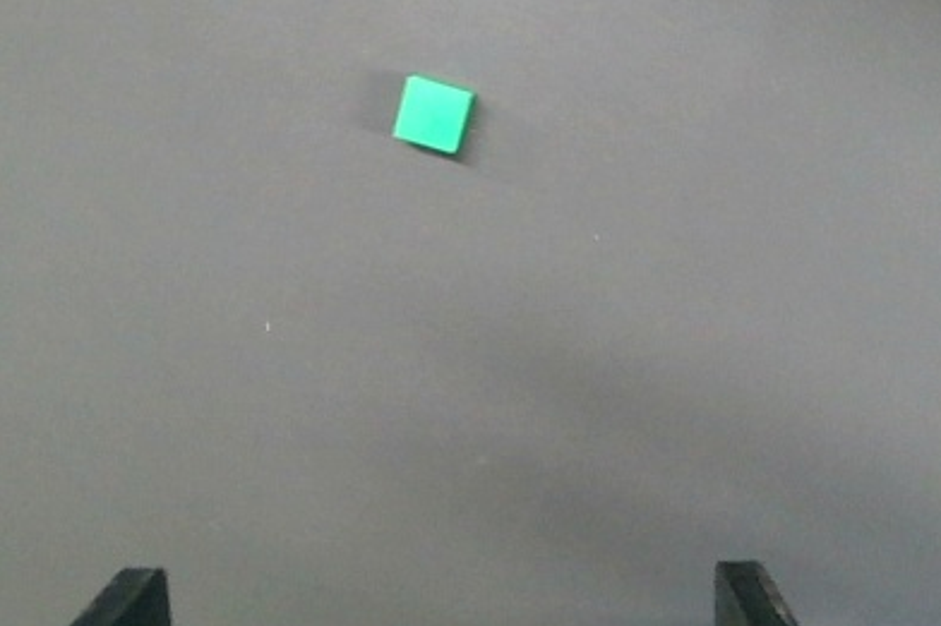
The true width of the green cube is 3.9cm.
